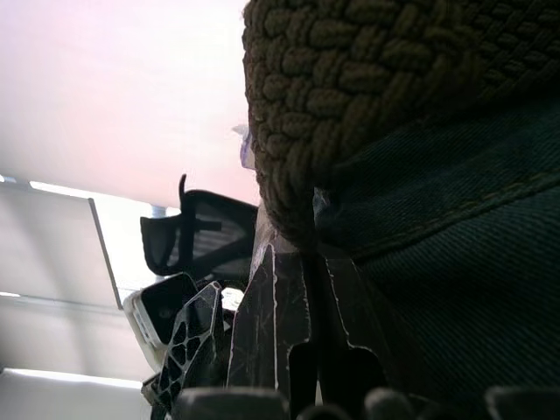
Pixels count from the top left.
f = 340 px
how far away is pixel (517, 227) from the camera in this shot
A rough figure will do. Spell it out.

Three inches.

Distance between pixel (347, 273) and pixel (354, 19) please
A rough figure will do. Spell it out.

Two inches.

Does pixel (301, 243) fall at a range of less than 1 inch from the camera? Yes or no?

No.

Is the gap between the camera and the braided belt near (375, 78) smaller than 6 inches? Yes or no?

Yes.

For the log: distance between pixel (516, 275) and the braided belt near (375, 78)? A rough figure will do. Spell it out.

Two inches.

